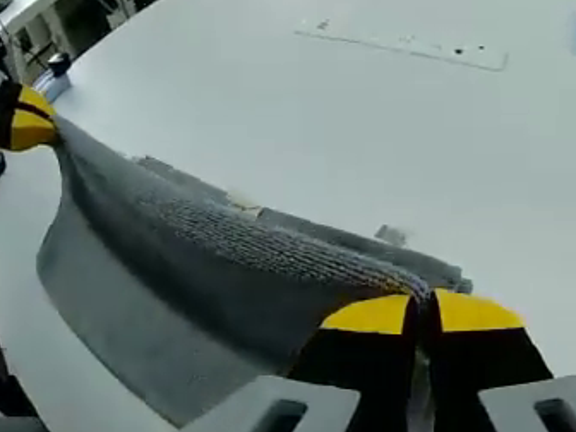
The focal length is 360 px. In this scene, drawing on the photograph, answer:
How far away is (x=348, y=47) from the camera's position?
1.363 feet

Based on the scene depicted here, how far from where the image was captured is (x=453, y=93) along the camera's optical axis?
33.0 centimetres

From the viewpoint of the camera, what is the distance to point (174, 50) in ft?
1.681

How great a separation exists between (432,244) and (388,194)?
0.057 metres

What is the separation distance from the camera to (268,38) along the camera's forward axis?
1.538 ft

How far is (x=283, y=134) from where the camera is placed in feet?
1.144

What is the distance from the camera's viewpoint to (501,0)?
42.5cm

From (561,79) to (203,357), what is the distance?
0.449 meters

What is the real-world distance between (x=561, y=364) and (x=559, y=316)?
3.6cm

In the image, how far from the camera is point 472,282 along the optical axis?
0.735ft

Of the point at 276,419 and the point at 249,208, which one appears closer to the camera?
the point at 276,419

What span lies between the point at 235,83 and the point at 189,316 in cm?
28.6

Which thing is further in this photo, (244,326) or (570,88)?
(570,88)

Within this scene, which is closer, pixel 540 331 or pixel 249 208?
pixel 540 331

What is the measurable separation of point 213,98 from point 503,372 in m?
0.409

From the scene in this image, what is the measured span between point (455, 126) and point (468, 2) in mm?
301

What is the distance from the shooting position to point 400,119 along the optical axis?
325 mm

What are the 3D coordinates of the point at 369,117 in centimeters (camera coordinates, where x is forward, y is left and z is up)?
(33.6, -7.8, 9.6)

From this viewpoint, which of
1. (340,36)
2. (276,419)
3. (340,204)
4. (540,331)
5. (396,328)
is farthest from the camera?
(340,36)

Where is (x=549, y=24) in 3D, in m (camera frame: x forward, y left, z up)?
(0.368, -0.369, 0.272)

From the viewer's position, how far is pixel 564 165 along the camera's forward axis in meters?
0.247

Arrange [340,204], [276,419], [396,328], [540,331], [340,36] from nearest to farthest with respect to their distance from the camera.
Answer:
1. [276,419]
2. [396,328]
3. [540,331]
4. [340,204]
5. [340,36]

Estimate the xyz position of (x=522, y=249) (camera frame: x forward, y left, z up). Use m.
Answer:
(0.224, -0.165, -0.032)
